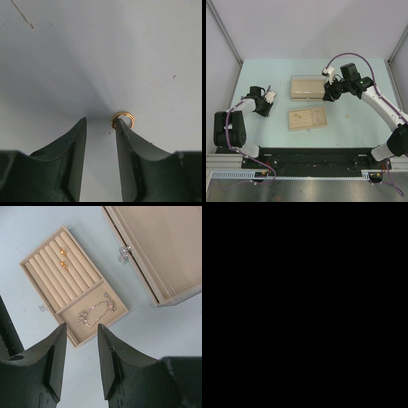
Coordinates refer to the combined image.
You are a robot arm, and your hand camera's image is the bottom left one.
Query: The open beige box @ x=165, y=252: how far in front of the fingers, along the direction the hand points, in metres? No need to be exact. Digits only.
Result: 0.18
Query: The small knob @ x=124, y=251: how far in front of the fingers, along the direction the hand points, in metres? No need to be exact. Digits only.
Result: 0.18
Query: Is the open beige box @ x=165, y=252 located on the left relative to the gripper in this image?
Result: No
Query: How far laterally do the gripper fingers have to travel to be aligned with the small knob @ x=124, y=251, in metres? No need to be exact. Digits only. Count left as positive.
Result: -0.07
